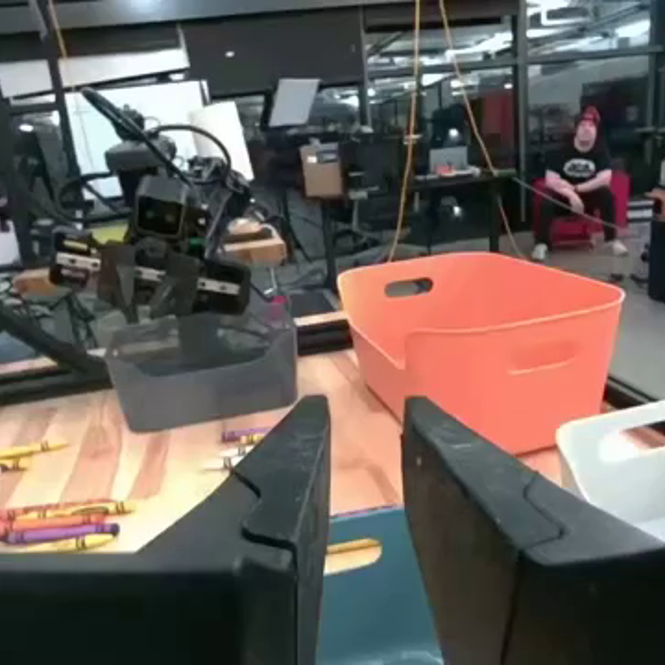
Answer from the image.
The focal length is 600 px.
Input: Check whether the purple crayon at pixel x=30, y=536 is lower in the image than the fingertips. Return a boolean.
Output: True
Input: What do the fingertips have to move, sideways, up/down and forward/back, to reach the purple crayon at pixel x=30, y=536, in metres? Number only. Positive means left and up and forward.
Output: [+0.222, -0.238, +0.260]
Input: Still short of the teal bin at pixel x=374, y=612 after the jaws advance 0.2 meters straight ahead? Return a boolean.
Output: False
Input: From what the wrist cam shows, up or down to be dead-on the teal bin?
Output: down
